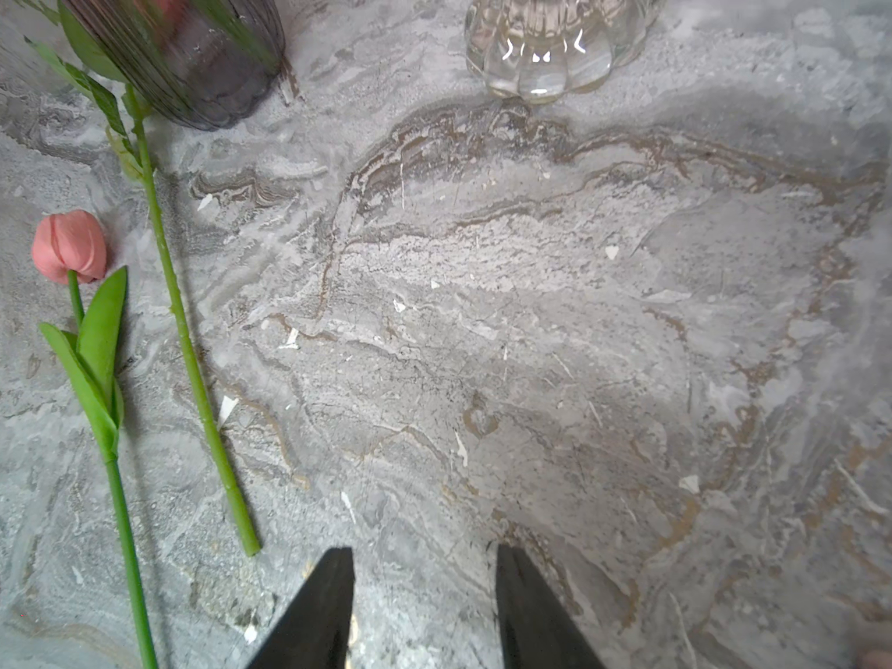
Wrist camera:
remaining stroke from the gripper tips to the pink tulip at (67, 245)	6.9in
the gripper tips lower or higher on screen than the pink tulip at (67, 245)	Lower
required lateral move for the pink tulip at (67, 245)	Left
